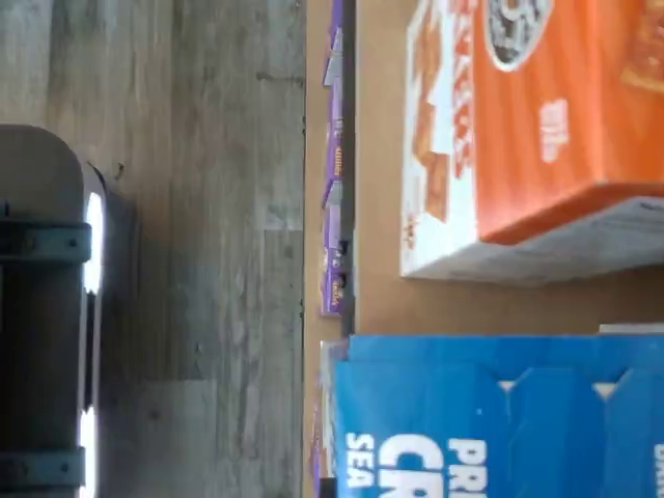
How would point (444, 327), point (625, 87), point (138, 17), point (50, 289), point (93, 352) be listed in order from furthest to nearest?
point (138, 17) → point (93, 352) → point (50, 289) → point (444, 327) → point (625, 87)

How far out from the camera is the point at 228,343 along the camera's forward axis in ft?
3.358

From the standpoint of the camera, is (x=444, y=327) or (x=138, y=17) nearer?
(x=444, y=327)

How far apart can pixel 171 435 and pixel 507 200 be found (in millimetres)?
927

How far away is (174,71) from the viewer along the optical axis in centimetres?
106.8

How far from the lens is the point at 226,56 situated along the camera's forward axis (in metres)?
1.081

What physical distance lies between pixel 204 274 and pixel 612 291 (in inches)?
30.95

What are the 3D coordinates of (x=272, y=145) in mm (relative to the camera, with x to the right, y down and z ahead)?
(-117, -196, 1070)

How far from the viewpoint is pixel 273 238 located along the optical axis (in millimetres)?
1052

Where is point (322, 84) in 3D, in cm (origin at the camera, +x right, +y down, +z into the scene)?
(-3.1, -28.6, 102.2)

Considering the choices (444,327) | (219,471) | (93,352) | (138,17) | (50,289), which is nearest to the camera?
(444,327)

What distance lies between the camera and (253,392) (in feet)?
3.340

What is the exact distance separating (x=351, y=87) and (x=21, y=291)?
491 mm

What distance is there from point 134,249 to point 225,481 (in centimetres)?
40.1

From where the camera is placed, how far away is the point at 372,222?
1.099ft

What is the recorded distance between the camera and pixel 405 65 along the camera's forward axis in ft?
1.139

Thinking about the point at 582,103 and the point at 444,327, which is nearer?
the point at 582,103

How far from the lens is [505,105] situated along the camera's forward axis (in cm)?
17.9

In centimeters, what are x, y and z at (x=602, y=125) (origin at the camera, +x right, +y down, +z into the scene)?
(5.3, -2.8, 12.8)

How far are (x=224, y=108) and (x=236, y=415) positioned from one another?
51.3cm

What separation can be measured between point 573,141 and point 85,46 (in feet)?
3.574

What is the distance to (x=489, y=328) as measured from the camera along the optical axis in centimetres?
33.4

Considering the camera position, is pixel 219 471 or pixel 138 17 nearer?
pixel 219 471
